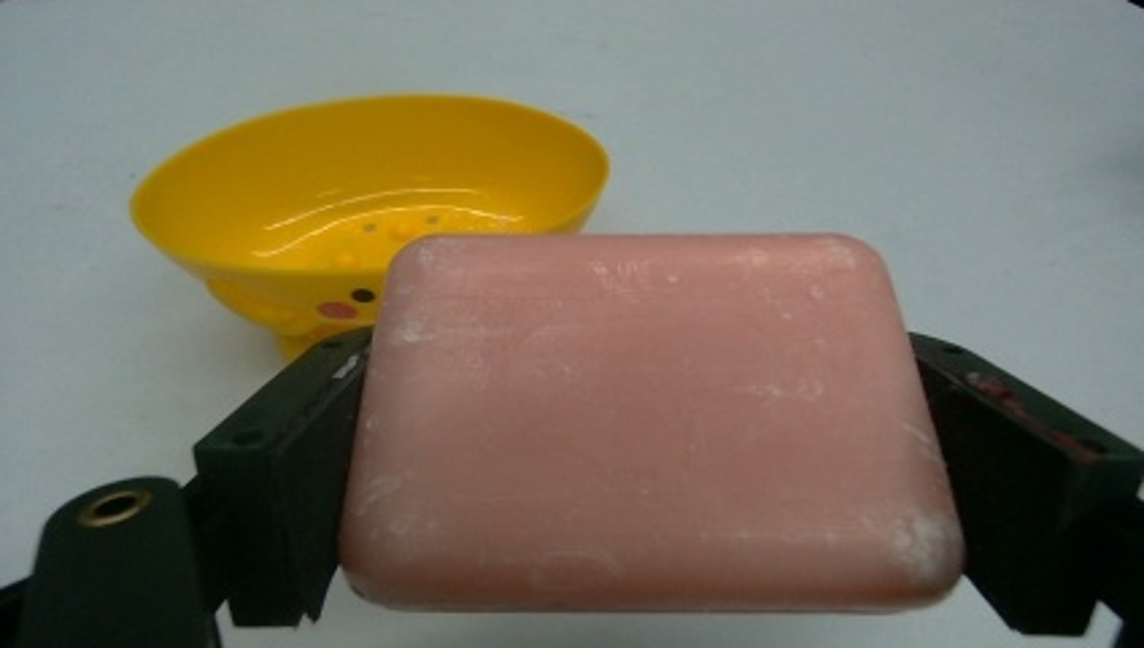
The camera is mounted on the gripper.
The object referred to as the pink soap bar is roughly 2.9 inches long.
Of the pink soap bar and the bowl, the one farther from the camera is the bowl.
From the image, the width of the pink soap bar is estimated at 1.9 inches.
